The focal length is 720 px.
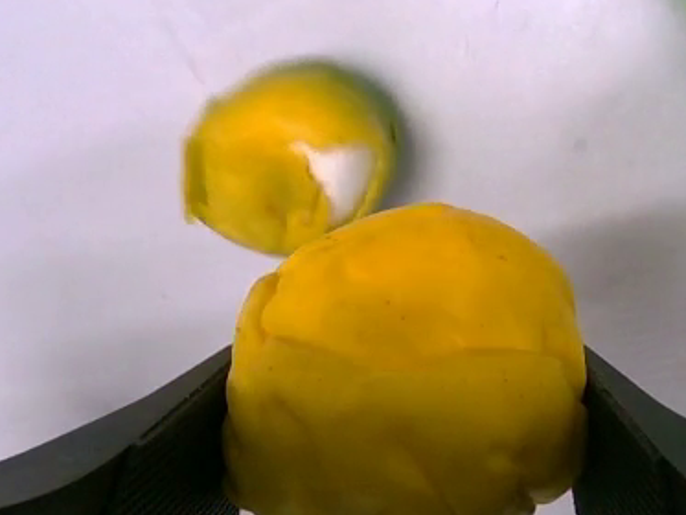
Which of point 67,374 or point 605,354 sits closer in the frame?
point 605,354

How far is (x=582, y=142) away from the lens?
0.817 feet

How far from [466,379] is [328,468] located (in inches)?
0.93

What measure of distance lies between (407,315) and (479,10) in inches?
7.07

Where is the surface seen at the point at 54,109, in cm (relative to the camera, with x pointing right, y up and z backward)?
(-13.4, 6.9, -36.0)

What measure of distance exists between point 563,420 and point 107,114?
0.290 metres

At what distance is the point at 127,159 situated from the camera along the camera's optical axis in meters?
0.346

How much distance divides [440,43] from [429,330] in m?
0.183

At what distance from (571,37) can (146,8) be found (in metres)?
0.182

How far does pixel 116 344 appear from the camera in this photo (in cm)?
38.2

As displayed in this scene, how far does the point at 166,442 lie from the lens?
0.095 meters

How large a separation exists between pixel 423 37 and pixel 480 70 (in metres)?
0.025

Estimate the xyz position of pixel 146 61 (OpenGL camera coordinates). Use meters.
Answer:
(-0.084, 0.085, -0.328)

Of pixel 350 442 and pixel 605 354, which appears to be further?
pixel 605 354

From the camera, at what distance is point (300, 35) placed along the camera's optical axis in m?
0.290

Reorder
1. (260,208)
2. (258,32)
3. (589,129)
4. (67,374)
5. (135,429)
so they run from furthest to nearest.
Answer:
1. (67,374)
2. (258,32)
3. (260,208)
4. (589,129)
5. (135,429)

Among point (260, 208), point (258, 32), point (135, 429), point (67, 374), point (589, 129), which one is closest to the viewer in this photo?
point (135, 429)

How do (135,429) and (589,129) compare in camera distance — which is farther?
(589,129)

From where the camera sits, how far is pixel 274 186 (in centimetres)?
26.2

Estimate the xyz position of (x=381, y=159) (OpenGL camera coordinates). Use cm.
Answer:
(1.4, 3.5, -25.6)

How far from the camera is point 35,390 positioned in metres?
0.423

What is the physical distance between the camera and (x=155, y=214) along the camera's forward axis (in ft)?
1.139

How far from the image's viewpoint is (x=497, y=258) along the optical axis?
0.115 m
